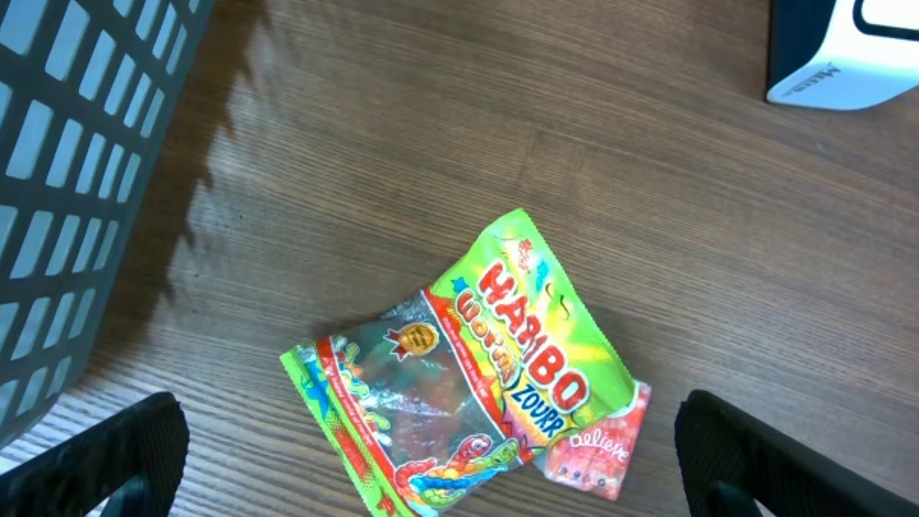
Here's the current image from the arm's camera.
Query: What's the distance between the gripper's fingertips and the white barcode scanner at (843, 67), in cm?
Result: The gap is 36 centimetres.
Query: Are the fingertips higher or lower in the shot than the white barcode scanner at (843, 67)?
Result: The fingertips are lower in the shot.
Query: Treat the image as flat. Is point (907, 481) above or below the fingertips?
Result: Point (907, 481) appears below the fingertips in the image.
